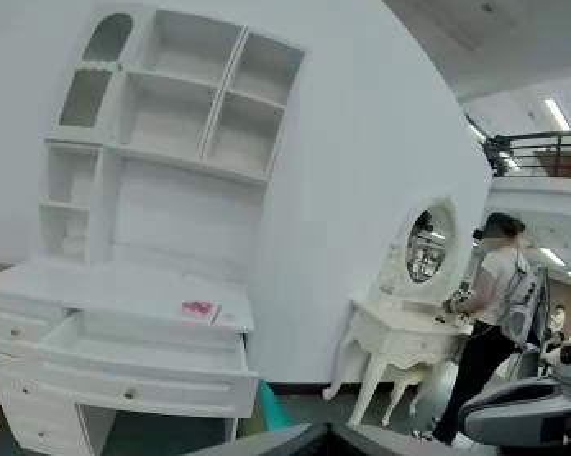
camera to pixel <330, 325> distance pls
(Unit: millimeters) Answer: 1477 mm from the camera.
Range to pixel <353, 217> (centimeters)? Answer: 147.4 cm.
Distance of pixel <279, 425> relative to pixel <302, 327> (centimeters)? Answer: About 60.2 cm.
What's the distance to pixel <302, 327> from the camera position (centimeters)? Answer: 143.5 cm, roughly.
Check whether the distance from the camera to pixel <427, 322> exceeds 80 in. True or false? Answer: False
